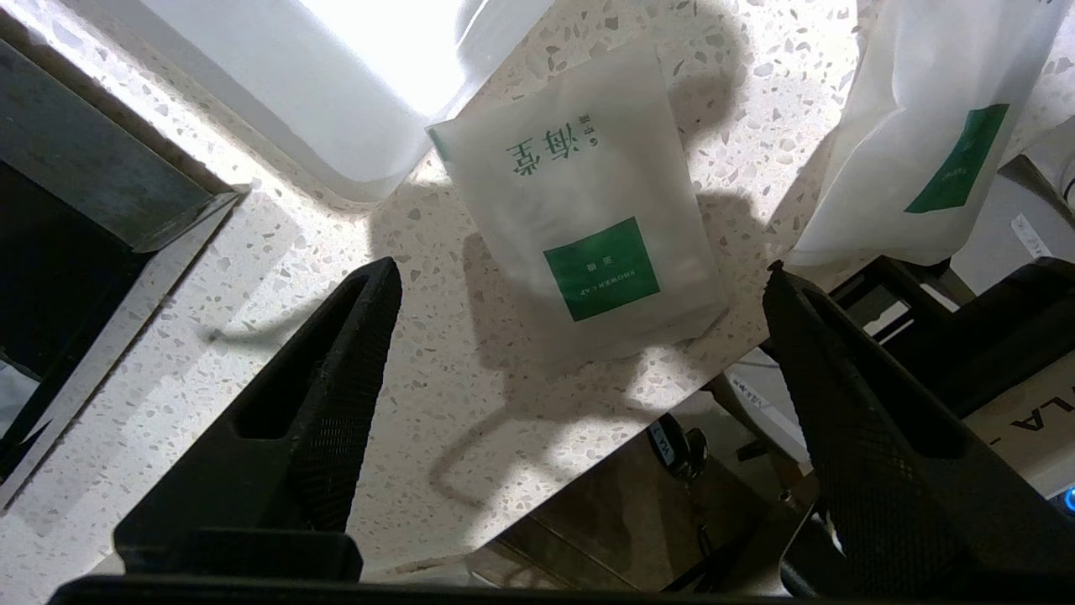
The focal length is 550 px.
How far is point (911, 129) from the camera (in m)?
0.138
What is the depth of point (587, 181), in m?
0.156
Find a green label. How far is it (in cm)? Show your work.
Pixel: (602, 270)
Opposite edges: (559, 287), (646, 254)
Apparent size = √((646 − 559)² + (287 − 254)²) = 93 px
Actual size ≈ 2.9 cm
Depth = focal length × actual size / apparent size = 550 × 2.9 / 93 = 17.2 cm
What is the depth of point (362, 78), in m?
0.163
